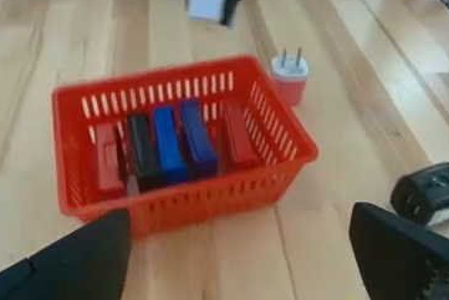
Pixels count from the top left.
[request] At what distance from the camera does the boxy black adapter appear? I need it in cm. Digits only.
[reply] 25.6
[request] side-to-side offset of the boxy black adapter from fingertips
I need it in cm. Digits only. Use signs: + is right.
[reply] 13.4
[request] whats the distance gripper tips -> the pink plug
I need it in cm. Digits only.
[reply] 25.4
